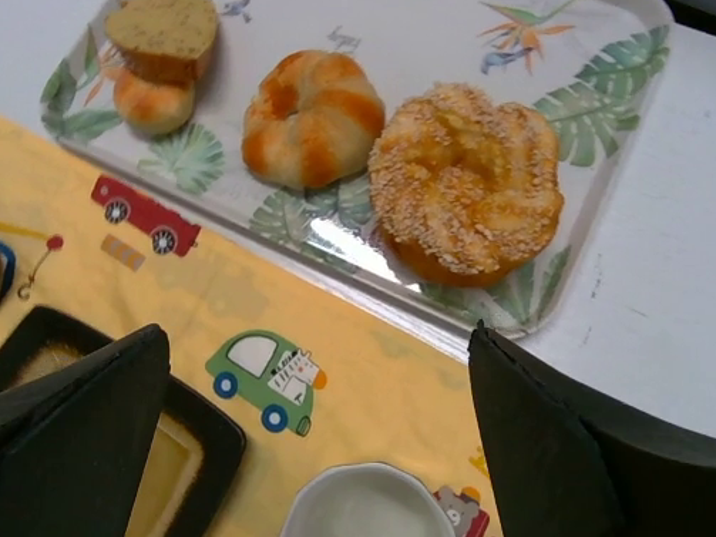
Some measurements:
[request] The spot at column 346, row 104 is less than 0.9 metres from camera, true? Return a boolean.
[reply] True
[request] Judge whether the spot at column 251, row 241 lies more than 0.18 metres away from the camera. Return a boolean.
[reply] True
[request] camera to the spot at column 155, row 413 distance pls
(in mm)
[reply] 137 millimetres, roughly.
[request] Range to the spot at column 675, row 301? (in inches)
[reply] It's 14.8 inches away.
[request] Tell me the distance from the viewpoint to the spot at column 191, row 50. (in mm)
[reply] Somewhere near 409 millimetres.
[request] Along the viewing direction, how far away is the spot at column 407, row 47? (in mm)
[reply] Around 452 millimetres.
